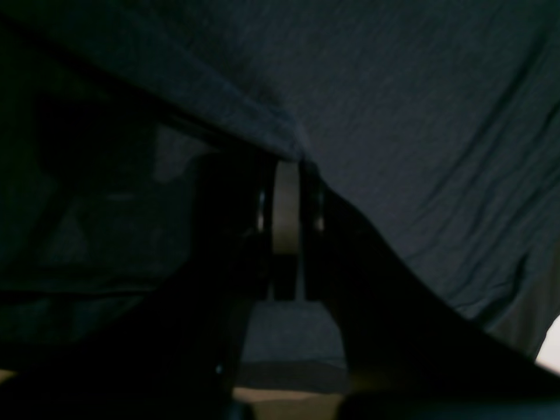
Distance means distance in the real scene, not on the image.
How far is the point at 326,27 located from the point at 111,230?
141 millimetres

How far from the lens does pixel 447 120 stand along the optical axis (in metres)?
0.196

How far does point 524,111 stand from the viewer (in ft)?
0.697

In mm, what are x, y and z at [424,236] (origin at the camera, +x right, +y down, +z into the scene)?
(107, 20, 231)

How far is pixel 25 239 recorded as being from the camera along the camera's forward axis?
0.482ft

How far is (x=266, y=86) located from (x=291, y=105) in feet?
0.052

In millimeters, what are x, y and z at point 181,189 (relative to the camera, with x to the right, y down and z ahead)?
(-48, -10, 159)

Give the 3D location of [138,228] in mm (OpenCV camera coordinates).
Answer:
(-69, 9, 161)

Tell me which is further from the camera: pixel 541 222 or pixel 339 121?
pixel 541 222

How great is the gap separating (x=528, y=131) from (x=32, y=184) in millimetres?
299

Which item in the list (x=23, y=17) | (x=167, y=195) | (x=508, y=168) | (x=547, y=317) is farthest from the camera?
(x=547, y=317)

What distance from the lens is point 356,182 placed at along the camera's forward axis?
19.3 centimetres

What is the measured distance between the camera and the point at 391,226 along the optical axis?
0.217 metres

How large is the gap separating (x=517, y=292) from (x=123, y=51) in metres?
0.368

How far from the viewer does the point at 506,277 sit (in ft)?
0.946

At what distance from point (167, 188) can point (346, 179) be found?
10.0 centimetres

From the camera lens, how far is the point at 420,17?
16.3 cm

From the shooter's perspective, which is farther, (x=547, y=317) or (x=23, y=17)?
(x=547, y=317)

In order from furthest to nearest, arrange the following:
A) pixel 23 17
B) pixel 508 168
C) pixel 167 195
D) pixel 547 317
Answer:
pixel 547 317, pixel 508 168, pixel 167 195, pixel 23 17

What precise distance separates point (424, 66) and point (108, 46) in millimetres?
155

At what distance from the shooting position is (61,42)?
0.390 feet

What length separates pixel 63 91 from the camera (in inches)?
5.06

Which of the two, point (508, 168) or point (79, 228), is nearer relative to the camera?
point (79, 228)
